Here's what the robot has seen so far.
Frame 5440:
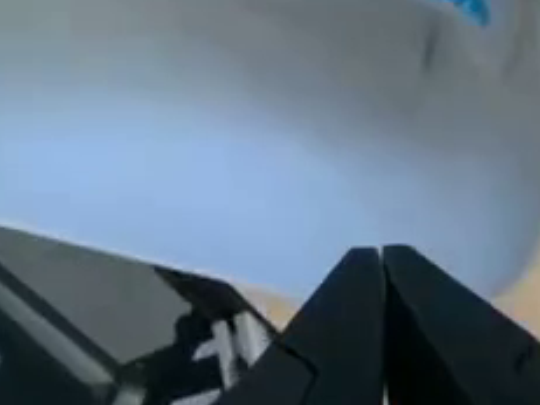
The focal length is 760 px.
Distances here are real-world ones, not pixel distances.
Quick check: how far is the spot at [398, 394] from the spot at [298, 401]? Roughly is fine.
The Euclidean distance from the spot at [398, 394] to the spot at [298, 401] measures 3 centimetres.

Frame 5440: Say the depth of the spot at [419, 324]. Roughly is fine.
The distance between the lens and the spot at [419, 324] is 8 centimetres.

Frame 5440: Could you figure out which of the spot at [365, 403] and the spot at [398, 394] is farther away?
From the camera's viewpoint, the farther of the spot at [365, 403] and the spot at [398, 394] is the spot at [398, 394].

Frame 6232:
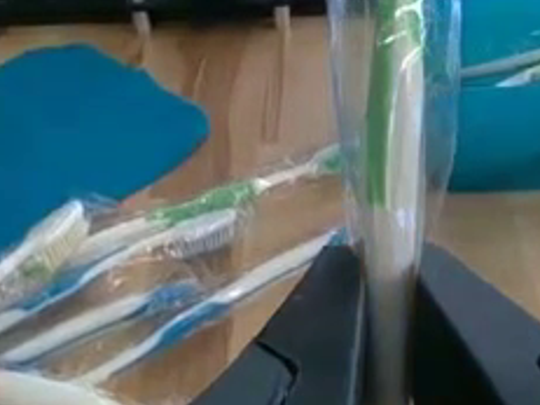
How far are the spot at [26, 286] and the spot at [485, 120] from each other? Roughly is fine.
The vector from the spot at [26, 286] to the spot at [485, 120] has a length of 22 centimetres.

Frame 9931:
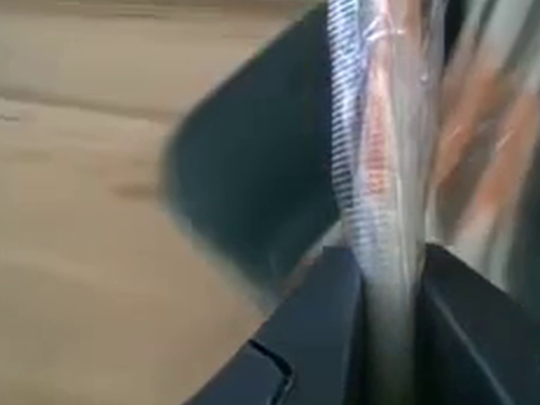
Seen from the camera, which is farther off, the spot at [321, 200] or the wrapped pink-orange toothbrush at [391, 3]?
In this photo, of the spot at [321, 200] and the wrapped pink-orange toothbrush at [391, 3], the more distant one is the spot at [321, 200].

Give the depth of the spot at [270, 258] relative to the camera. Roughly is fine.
From where the picture was taken, the spot at [270, 258] is about 31 centimetres away.

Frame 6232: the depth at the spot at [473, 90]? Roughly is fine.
The spot at [473, 90] appears at a camera distance of 35 centimetres.

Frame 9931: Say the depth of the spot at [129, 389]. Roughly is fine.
Along the camera's viewing axis, the spot at [129, 389] is 30 centimetres out.

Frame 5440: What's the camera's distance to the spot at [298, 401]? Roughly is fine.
The distance from the camera to the spot at [298, 401] is 6 centimetres.

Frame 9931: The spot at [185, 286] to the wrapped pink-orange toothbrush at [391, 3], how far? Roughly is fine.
Going straight from the spot at [185, 286] to the wrapped pink-orange toothbrush at [391, 3] covers 23 centimetres.

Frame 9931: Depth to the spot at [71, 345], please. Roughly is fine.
The camera sees the spot at [71, 345] at a depth of 32 centimetres.

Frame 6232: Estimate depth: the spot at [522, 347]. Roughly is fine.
The distance between the lens and the spot at [522, 347] is 7 centimetres.

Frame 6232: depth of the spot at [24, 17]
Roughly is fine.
The spot at [24, 17] appears at a camera distance of 59 centimetres.

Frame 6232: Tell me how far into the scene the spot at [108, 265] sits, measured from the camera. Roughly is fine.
The spot at [108, 265] is at a depth of 35 centimetres.

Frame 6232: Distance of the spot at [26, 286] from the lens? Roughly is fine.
The camera's distance to the spot at [26, 286] comes out to 34 centimetres.

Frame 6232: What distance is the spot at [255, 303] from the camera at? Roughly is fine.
Seen from the camera, the spot at [255, 303] lies at a depth of 34 centimetres.

